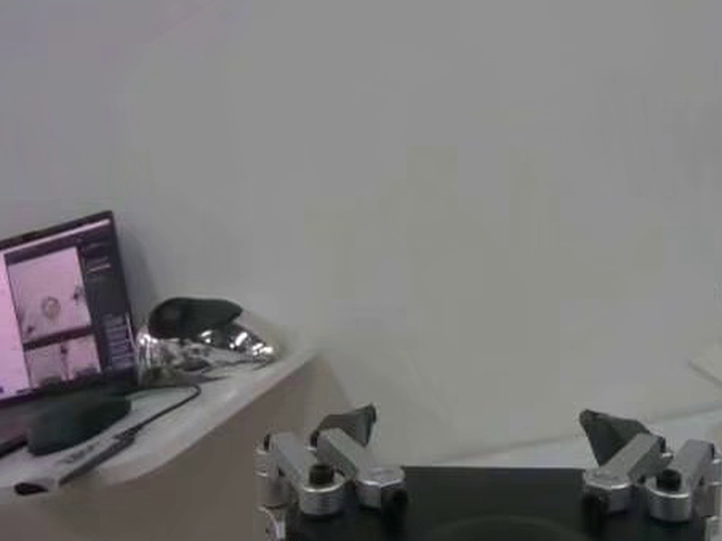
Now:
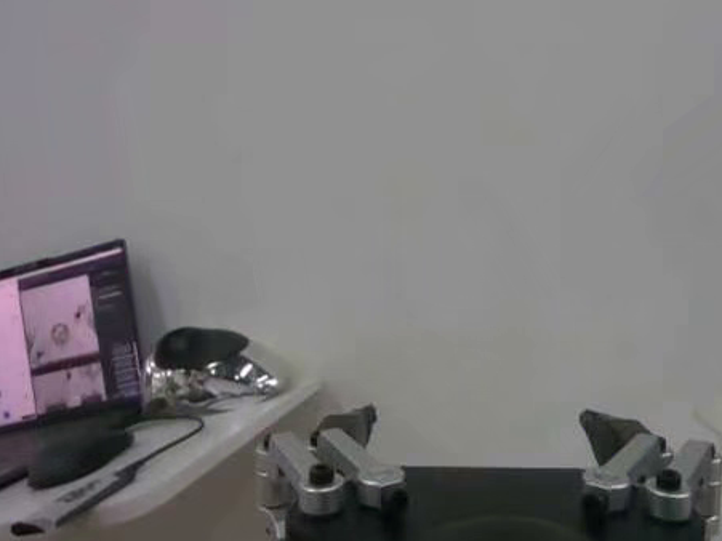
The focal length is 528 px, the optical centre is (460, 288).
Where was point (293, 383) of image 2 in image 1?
[288, 350]
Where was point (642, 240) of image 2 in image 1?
[633, 202]
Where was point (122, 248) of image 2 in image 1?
[110, 220]
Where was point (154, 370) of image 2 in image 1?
[148, 341]
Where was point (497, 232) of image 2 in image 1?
[488, 196]
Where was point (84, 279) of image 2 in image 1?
[71, 251]
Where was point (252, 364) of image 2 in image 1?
[246, 332]
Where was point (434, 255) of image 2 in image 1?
[426, 220]
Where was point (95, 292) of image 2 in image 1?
[84, 264]
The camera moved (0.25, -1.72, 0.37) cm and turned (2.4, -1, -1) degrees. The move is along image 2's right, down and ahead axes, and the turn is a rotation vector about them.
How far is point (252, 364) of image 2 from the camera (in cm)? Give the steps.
In image 1: (246, 332)
Lens distortion: small
With the camera's turn undone = (246, 332) rotated by (-2.4, 1, 1) degrees = (255, 350)
Shift in y = 350 - 364 = -14 px
Pixels from centre = 350 - 288 = 62 px
Depth = (focal length * move down - pixels from centre * move ahead) / shift = (528 * (-1.72) - 62 * 0.37) / (-14) = (-908.16 - 22.94) / (-14) = -931.1 / (-14) = 66.5 cm
